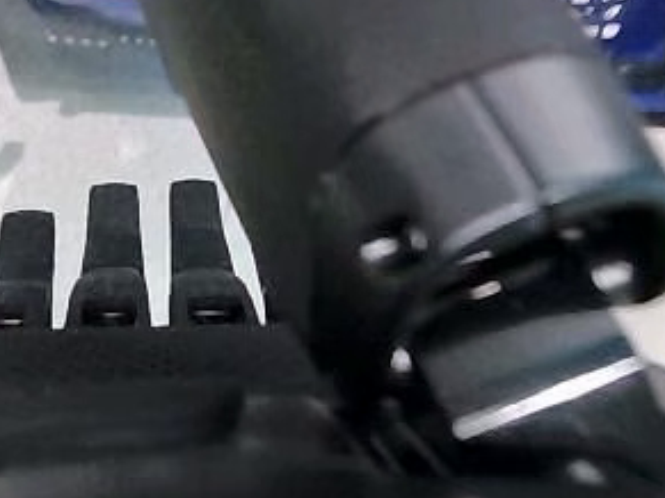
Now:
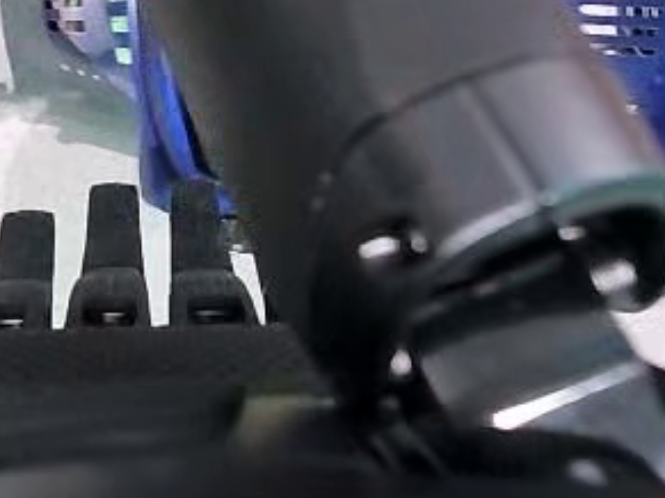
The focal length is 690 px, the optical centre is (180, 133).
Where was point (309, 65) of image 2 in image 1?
on the gripper
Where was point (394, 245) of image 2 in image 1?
on the gripper
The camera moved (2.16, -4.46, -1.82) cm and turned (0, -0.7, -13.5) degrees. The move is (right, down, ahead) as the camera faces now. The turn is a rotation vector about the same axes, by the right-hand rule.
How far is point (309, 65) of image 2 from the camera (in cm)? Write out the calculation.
Match in image 1: it moves with the camera, so can't triangulate
Depth by eye ≈ 5.8 cm
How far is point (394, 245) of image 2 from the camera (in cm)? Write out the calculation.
Match in image 1: it moves with the camera, so can't triangulate
Depth by eye ≈ 5.4 cm
